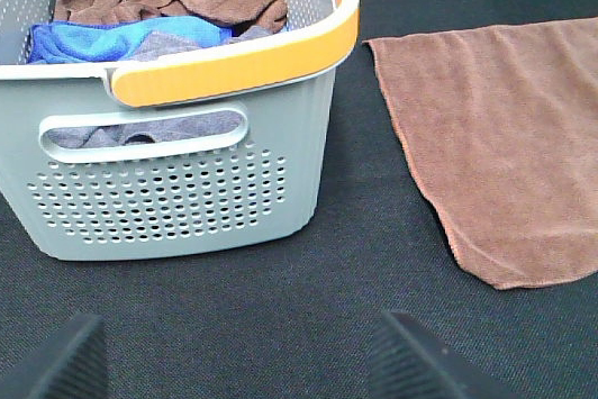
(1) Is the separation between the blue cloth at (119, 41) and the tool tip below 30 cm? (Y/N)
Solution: N
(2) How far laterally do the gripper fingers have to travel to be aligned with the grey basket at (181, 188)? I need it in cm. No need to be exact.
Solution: For the grey basket at (181, 188): 3 cm to the left.
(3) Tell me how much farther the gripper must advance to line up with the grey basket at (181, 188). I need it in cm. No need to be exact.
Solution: 25 cm more.
